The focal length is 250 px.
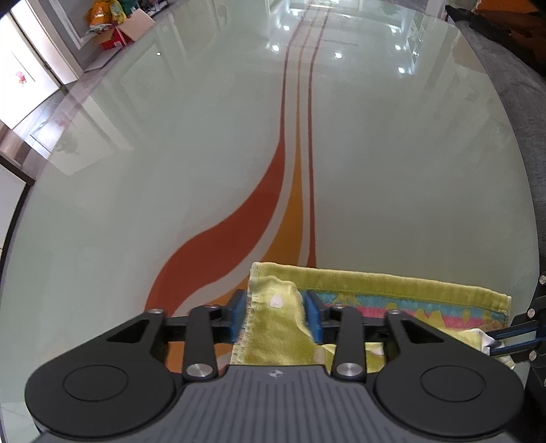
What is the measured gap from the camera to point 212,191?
193mm

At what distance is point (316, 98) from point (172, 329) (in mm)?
227

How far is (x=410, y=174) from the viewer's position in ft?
0.617

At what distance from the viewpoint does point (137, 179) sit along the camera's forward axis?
0.204 meters

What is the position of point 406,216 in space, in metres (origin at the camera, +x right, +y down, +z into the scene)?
(0.097, -0.012, 0.176)

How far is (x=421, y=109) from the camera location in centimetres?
21.3

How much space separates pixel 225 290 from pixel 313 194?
93mm

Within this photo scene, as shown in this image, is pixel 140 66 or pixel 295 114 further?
pixel 140 66

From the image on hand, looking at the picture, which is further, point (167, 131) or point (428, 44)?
point (428, 44)

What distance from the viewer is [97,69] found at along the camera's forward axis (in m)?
1.204

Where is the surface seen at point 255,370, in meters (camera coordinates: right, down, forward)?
(-0.006, 0.036, 0.060)

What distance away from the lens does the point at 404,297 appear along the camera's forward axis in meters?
0.154

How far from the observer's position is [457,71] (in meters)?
0.241

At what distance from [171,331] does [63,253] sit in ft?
0.661

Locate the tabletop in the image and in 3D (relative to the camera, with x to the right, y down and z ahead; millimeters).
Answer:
[392,177], at (92, -44, 188)

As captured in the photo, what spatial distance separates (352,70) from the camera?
0.772 ft

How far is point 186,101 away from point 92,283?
202 millimetres
